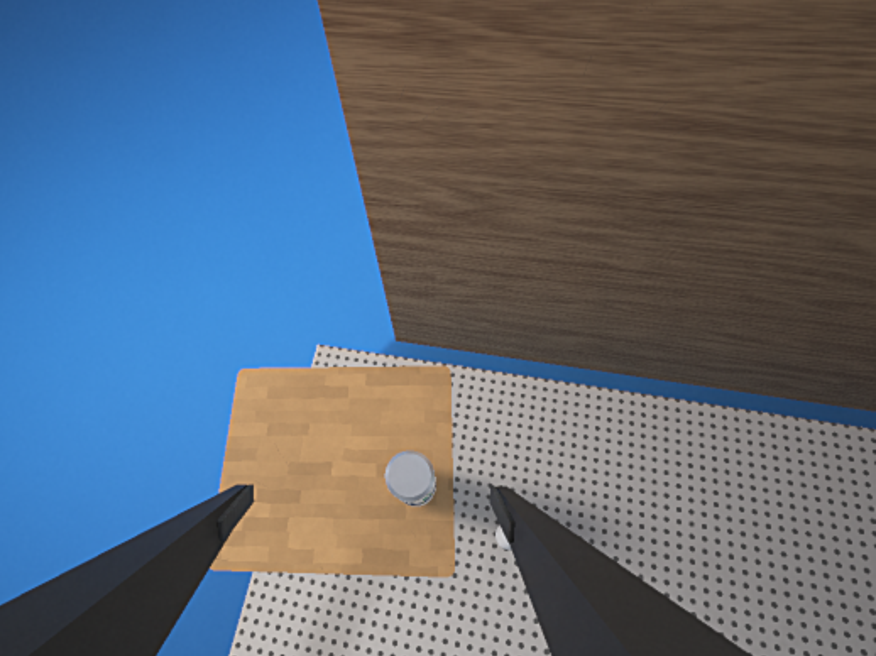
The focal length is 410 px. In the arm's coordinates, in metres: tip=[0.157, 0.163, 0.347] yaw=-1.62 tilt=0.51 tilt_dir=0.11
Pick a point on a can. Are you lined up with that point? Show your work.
Can: at (411, 477)
Going straight down, the gripper lands at: (419, 516)
Gap right in the picture ≈ -0.002 m
Gap up in the picture ≈ 0.036 m
Picture right, in the arm's axes = (cos(yaw), sin(yaw)) = (cos(-1.62), sin(-1.62)) = (-0.049, -0.999)
Picture up, in the arm's axes = (-sin(yaw), cos(yaw)) = (0.999, -0.049)
Move = gap right * picture right + gap up * picture up = -0.002 * (-0.049, -0.999) + 0.036 * (0.999, -0.049) = (0.036, 0.000) m
New position = tip + move = (0.157, 0.163) + (0.036, 0.000) = (0.193, 0.163) m
Length of the move = sqrt(0.036^2 + 0.000^2) = 0.036 m
Lined up (within 0.02 m)? 0.036 >= 0.02, so no
